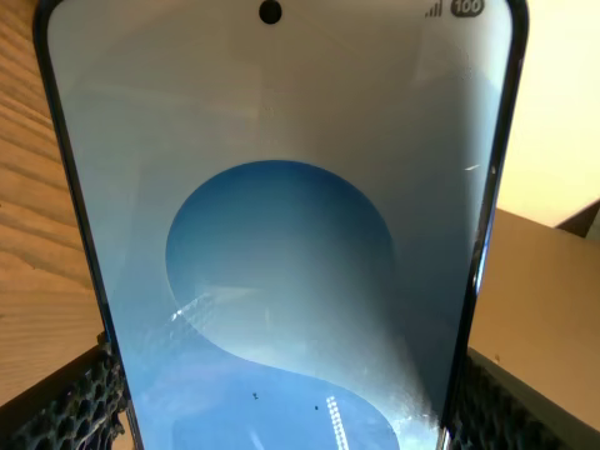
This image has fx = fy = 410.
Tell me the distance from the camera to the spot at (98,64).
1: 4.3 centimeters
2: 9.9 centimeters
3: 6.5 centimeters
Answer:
3
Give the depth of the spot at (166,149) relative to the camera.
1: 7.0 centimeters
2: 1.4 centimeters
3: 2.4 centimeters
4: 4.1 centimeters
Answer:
1
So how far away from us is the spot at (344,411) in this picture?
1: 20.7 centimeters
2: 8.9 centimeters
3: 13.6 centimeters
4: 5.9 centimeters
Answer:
2
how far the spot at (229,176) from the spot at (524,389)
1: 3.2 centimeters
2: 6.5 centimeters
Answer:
2
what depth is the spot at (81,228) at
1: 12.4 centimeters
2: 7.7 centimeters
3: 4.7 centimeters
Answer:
2
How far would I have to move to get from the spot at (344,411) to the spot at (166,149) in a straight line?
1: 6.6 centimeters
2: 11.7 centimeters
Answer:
1
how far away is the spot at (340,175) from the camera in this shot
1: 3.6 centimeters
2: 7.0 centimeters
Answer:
2
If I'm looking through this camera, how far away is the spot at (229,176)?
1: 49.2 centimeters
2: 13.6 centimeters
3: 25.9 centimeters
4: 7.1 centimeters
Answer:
4
